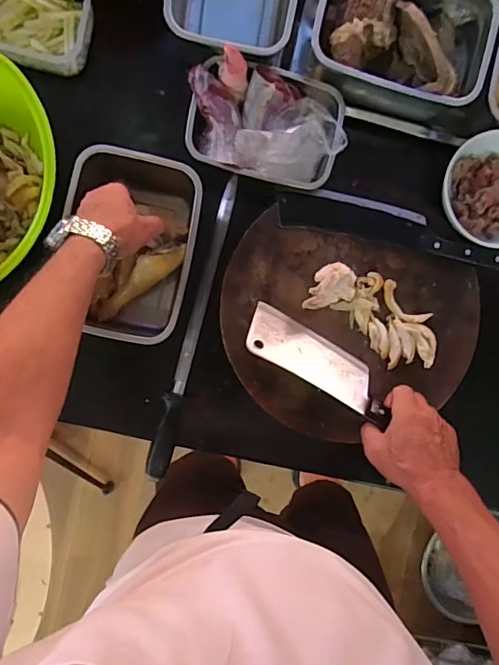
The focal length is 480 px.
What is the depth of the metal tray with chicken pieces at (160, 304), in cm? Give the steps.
Edge pixels: (132, 150), (132, 343)
Actual size: about 23.8 cm
Apparent size = 343 - 150 = 193 px
Distance = focal length * actual size / apparent size = 480 * 23.8 / 193 = 59.2 cm
